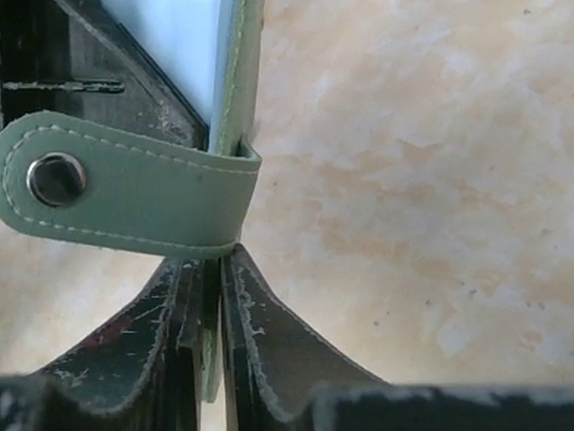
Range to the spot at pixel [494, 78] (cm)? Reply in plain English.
From the viewpoint of this photo, the spot at pixel [494, 78] is 32.6 centimeters away.
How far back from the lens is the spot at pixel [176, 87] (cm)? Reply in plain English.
The spot at pixel [176, 87] has a depth from the camera of 21.1 centimeters.
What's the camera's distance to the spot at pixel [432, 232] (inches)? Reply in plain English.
The camera is separated from the spot at pixel [432, 232] by 12.0 inches.
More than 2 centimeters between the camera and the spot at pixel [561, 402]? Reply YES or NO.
YES
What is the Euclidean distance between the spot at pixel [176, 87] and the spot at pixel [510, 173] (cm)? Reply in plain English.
Measured point to point, the spot at pixel [176, 87] and the spot at pixel [510, 173] are 16.4 centimeters apart.
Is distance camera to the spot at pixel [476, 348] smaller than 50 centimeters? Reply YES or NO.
YES
